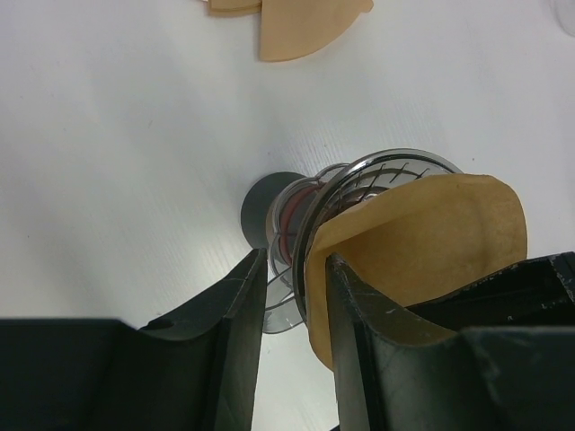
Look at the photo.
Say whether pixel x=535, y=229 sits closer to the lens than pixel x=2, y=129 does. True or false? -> False.
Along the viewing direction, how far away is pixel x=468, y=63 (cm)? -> Somewhere near 40.5 centimeters.
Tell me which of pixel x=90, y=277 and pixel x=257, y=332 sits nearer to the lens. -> That would be pixel x=257, y=332.
